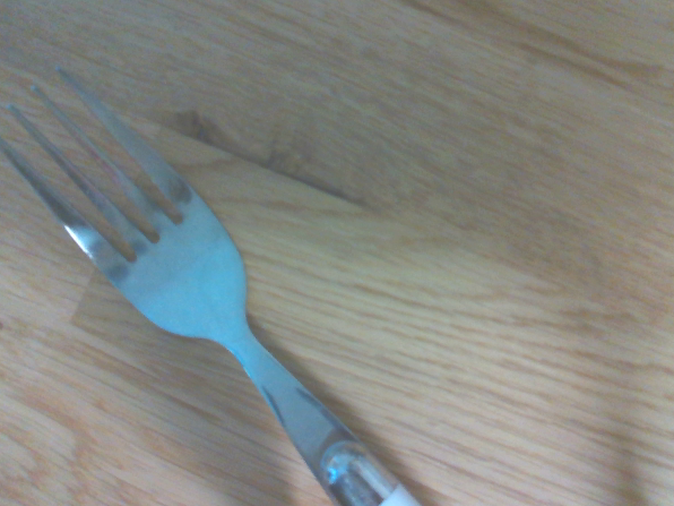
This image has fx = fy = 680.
(1) In this photo, does pixel (665, 417) lie less than 8 centimeters from the point the shot was taken from?
Options: No | Yes
Solution: No
(2) What's the range from the camera to pixel (364, 291)?
Options: 7.4 centimeters | 3.5 centimeters | 1.7 centimeters | 15.4 centimeters
Solution: 15.4 centimeters
(3) how far away is pixel (287, 230) from the camera in this shot
Options: 15.5 centimeters | 27.7 centimeters
Solution: 15.5 centimeters
